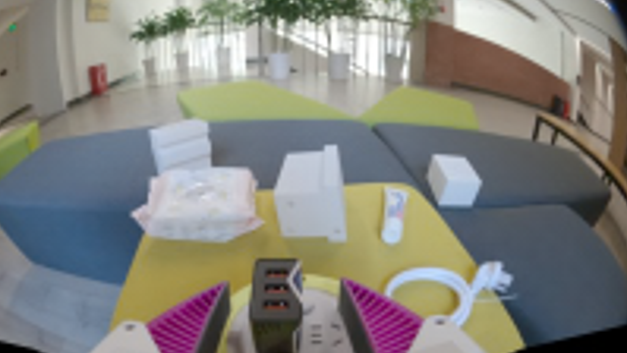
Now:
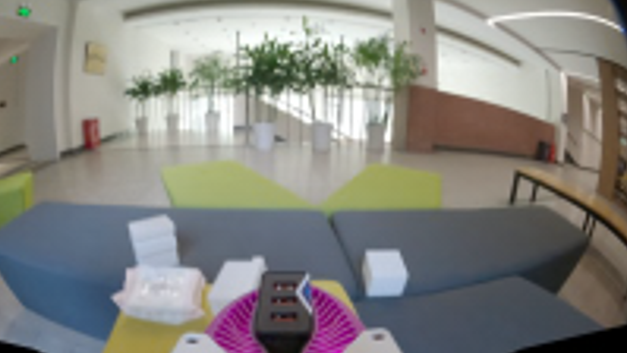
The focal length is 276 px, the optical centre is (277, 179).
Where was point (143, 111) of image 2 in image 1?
[151, 52]
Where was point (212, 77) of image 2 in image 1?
[221, 12]
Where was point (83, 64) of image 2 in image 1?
[85, 15]
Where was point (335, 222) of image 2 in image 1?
[381, 132]
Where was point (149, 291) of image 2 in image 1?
[184, 199]
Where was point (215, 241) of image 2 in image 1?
[253, 149]
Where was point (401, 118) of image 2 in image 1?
[419, 53]
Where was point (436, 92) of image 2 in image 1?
[454, 31]
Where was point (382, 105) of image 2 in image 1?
[400, 39]
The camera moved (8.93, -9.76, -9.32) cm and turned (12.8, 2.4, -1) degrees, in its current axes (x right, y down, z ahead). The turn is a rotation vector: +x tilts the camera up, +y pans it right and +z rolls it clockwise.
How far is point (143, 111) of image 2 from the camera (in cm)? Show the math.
Match in image 1: (151, 52)
Lens distortion: too large to triangulate
Estimated depth ≈ 572.2 cm
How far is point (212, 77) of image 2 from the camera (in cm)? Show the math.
Match in image 1: (221, 12)
Lens distortion: too large to triangulate
Estimated depth ≈ 571.0 cm
